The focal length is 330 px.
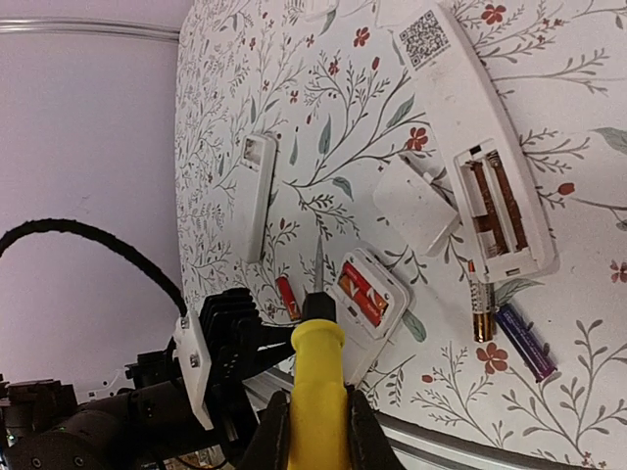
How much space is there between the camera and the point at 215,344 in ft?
0.501

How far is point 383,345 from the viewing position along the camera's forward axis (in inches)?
8.30

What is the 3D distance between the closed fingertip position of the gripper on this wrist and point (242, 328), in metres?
0.069

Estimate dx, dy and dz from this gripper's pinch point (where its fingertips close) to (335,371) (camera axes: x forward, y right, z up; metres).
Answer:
(0.003, 0.005, 0.010)

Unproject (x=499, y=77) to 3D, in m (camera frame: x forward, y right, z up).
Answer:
(0.140, 0.094, 0.079)

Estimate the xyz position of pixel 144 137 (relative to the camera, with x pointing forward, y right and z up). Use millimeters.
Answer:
(683, -393, 221)

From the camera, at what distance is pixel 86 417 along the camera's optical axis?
0.142 m

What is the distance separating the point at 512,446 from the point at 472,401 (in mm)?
37

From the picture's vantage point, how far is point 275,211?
32.3cm

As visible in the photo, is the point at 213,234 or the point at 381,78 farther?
the point at 213,234

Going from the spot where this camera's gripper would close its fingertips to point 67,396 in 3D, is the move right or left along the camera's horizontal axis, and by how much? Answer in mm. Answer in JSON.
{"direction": "left", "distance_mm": 187}

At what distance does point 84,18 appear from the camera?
560 mm

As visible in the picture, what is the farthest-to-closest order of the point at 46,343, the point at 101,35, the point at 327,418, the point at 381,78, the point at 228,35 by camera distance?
the point at 101,35, the point at 46,343, the point at 228,35, the point at 381,78, the point at 327,418

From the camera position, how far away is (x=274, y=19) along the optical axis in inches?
12.34

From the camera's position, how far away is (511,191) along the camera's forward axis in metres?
0.133

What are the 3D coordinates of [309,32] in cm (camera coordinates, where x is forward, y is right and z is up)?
(26.5, -0.5, 18.0)

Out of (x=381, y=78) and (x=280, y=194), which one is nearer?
(x=381, y=78)

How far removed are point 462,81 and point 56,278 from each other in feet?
2.445

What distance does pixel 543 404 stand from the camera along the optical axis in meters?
0.126

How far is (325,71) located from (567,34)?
7.28 inches

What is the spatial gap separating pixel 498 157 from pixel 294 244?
0.200 metres

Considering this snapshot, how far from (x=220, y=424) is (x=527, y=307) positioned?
0.187 m

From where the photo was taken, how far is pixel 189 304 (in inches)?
24.49

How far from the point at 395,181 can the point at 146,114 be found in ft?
2.343

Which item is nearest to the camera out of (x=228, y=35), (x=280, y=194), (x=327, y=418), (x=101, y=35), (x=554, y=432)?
(x=327, y=418)

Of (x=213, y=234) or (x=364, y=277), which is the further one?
(x=213, y=234)

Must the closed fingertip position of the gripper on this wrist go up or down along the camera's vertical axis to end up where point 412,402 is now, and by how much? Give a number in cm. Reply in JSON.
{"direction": "down", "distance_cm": 6.0}
